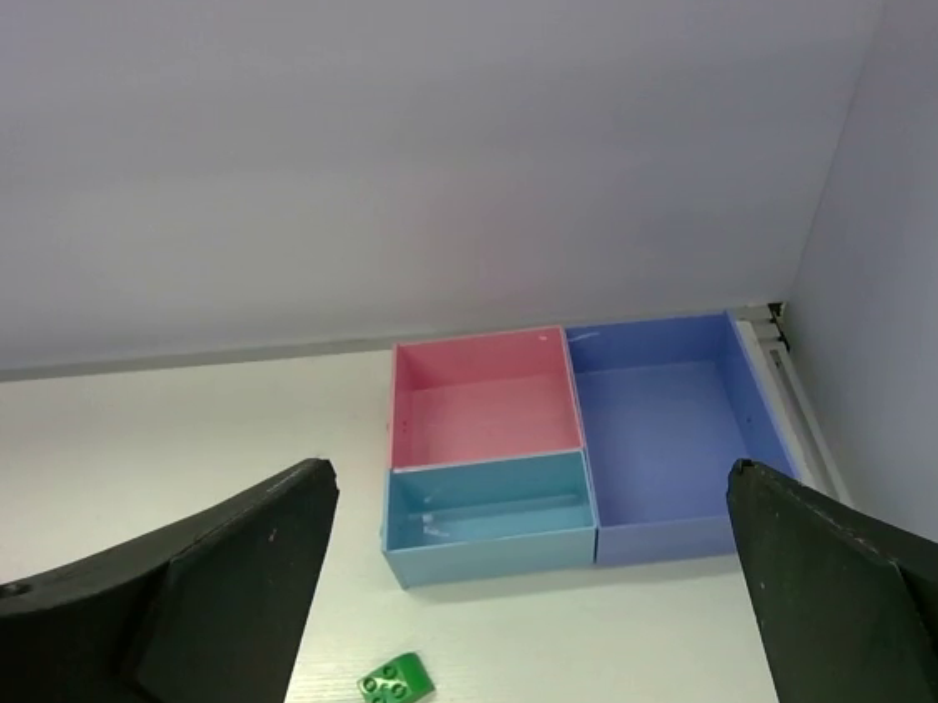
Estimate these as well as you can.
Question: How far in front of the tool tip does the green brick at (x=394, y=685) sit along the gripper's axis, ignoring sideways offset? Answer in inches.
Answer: Approximately 2.6 in.

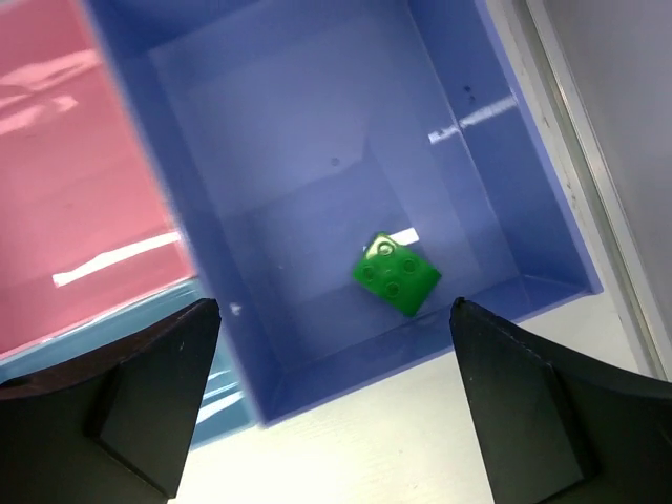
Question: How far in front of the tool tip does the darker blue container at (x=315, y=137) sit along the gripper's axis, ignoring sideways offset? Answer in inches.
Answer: Approximately 5.4 in.

